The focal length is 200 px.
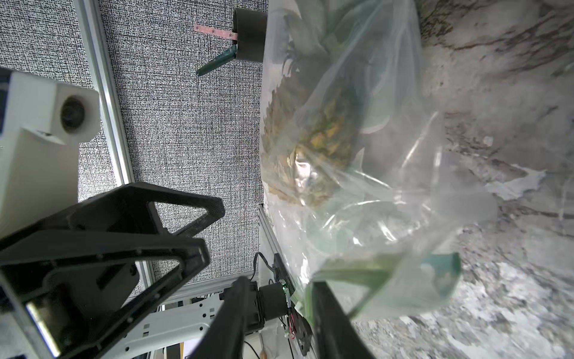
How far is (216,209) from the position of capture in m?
0.170

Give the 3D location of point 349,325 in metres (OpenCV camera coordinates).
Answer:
(0.022, 0.045, 0.065)

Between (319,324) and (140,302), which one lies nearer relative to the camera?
(319,324)

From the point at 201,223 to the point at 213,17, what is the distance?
0.526m

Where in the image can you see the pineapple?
[323, 136]

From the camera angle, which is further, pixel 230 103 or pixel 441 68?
pixel 230 103

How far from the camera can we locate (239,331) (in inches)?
3.00

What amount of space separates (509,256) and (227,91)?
589 millimetres

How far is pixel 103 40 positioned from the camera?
1.446 ft

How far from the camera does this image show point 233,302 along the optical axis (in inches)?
2.95

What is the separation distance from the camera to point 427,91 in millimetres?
150

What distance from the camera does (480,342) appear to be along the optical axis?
12.8 cm

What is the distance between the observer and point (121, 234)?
0.108m

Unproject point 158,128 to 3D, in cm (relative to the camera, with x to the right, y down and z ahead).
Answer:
(-32.9, -11.5, 54.3)

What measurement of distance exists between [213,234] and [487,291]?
27.91 inches

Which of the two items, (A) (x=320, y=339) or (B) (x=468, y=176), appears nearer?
(A) (x=320, y=339)

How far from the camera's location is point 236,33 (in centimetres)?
38.7

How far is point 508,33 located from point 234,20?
0.386m
